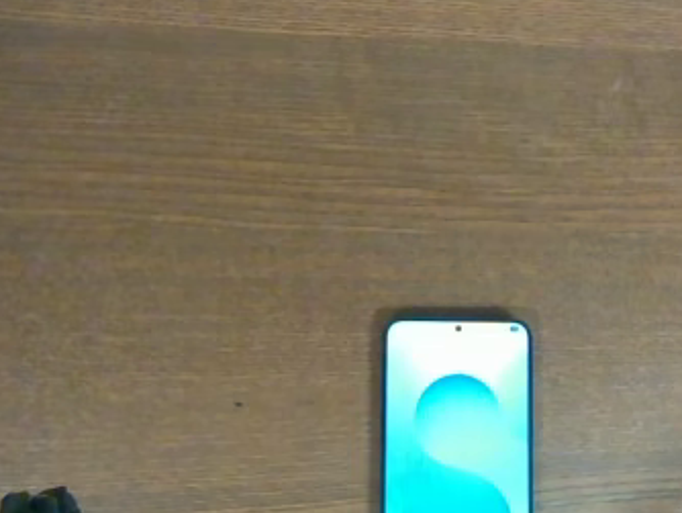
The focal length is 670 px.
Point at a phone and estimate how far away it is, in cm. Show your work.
Location: (460, 395)
Edges: (384, 482), (531, 482)
Size in pixels = 531 − 384 = 147 px
Real size ≈ 7.3 cm
Distance = focal length × real size ÷ size in pixels = 670 × 7.3 ÷ 147 = 33.3 cm
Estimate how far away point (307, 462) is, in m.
0.329
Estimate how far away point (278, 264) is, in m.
0.336
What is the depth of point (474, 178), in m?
0.354
